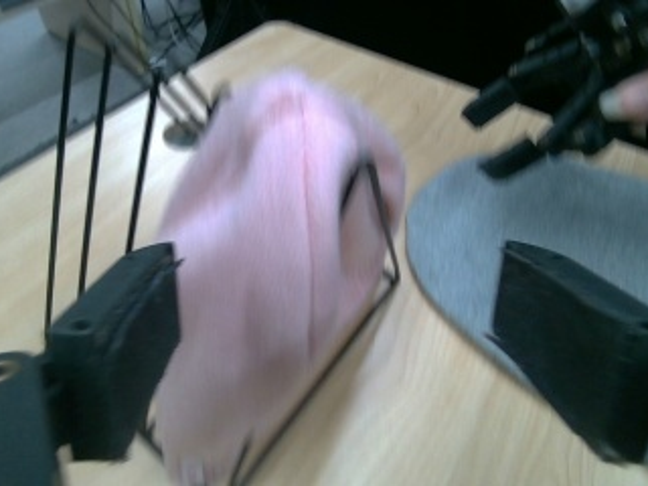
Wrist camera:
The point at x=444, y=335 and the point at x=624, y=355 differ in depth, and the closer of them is the point at x=624, y=355.
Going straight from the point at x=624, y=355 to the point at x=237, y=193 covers 3.9 inches.
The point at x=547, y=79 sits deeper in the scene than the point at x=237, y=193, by 7.2 inches.
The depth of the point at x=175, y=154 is 15.9 inches.
